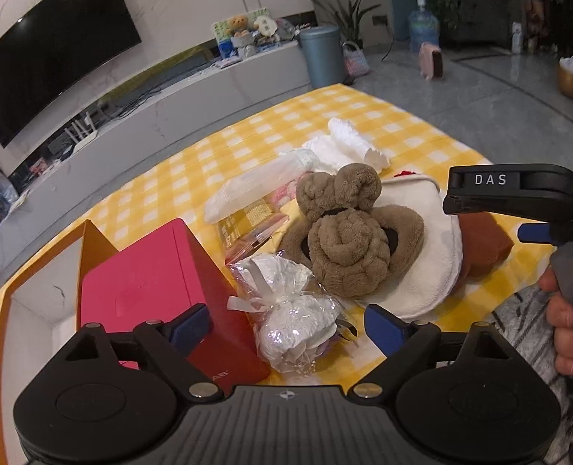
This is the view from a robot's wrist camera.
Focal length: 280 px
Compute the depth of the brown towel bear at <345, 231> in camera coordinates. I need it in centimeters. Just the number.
22.7

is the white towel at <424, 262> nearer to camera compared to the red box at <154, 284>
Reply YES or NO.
NO

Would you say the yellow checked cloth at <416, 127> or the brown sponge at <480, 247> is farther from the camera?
yellow checked cloth

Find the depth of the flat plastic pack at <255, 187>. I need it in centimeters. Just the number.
31.3

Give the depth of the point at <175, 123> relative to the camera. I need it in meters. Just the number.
1.464

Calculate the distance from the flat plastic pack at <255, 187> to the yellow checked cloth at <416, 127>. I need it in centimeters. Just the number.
29.9

